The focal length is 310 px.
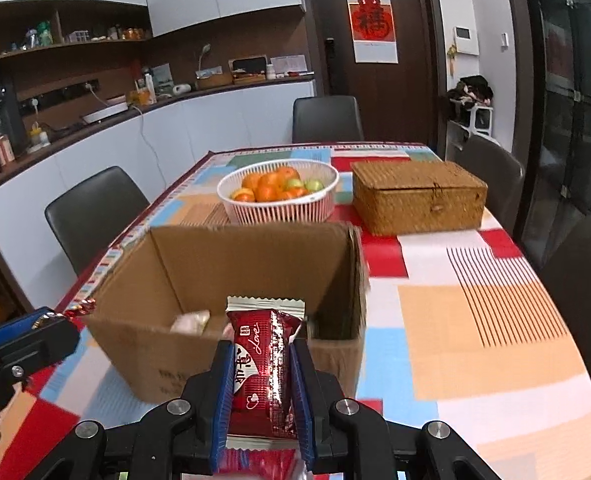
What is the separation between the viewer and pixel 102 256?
22.02 inches

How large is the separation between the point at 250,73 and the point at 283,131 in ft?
1.61

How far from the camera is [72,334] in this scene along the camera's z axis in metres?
0.11

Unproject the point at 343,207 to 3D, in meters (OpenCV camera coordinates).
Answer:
(0.103, -0.071, 0.655)

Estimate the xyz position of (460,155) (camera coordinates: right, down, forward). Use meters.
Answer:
(0.534, -0.276, 0.863)

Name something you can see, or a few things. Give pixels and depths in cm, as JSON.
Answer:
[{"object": "glossy red wafer packet", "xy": [265, 361], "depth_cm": 10.1}]

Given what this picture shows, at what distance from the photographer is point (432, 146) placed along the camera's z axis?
222.0 centimetres

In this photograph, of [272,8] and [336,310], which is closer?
[336,310]

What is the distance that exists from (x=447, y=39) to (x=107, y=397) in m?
2.52

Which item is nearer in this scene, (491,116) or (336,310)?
(336,310)

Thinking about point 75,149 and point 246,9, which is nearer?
point 75,149

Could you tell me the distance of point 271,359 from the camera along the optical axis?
102mm

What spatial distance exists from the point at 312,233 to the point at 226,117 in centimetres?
184.1

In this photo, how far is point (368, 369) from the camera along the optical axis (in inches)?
12.40

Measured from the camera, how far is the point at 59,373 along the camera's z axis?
0.31 metres

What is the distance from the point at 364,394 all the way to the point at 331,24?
2391 millimetres

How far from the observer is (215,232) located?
31.1 cm

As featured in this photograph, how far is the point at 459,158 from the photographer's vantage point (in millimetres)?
863
